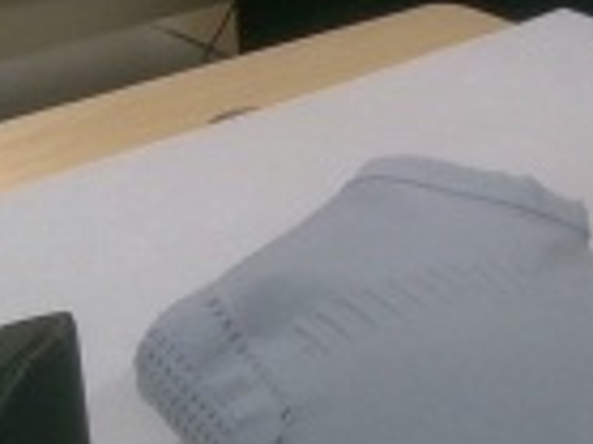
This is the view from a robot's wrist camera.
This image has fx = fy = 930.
Operator: Please report the distance between the lens and the spot at (322, 360). (Unit: cm) Round it. Answer in a sentence.
Robot: I'd estimate 22 centimeters.
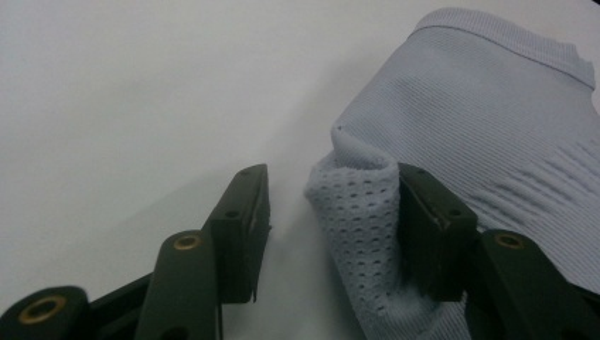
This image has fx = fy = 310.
Operator: Please report the distance between the lens and the spot at (99, 89). (Unit: cm) Round it. Answer in a sentence.
Robot: I'd estimate 12 centimeters.
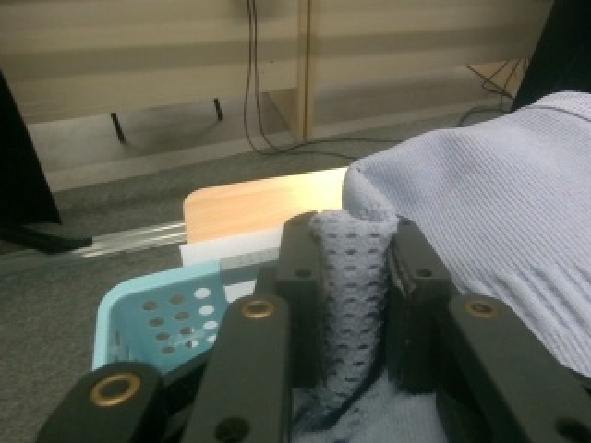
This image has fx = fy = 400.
Operator: Please report the distance between the lens and the spot at (65, 85). (Unit: cm) Round it. Answer in a sentence.
Robot: I'd estimate 118 centimeters.
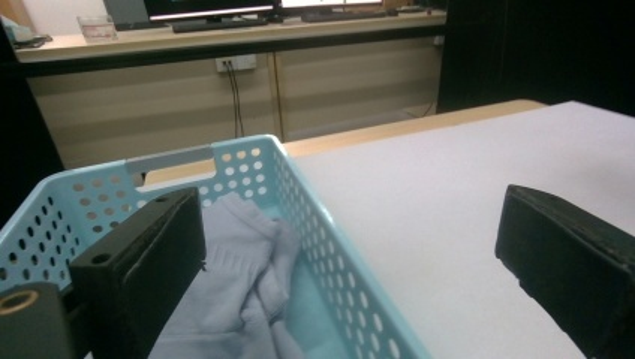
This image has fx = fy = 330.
Operator: Please report the distance between the lens and the spot at (147, 192). (Unit: cm) Round it. Answer in a sentence.
Robot: I'd estimate 32 centimeters.
